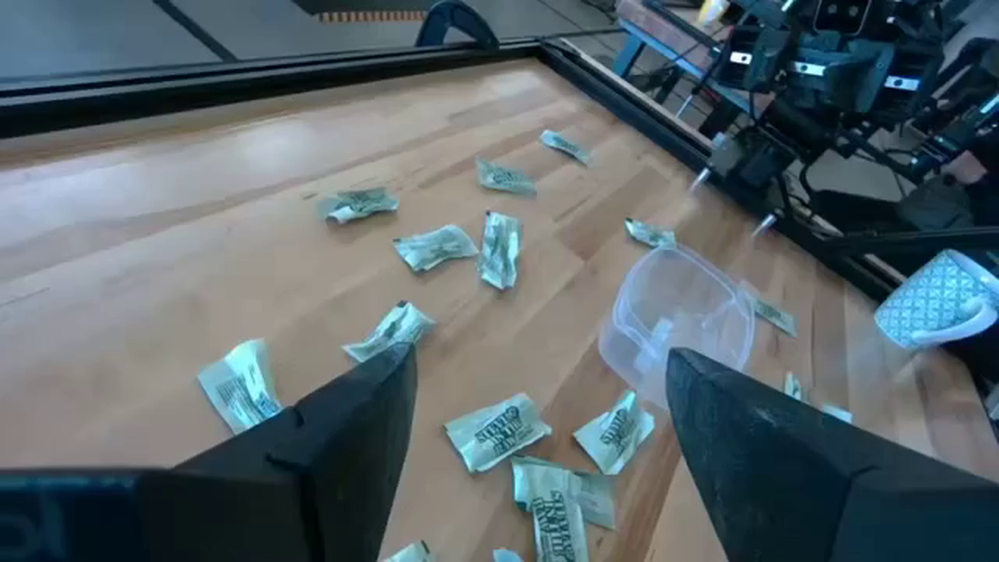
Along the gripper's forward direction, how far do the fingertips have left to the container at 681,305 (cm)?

About 29.4 cm.

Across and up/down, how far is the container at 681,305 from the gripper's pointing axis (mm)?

137 mm to the right / 103 mm down.

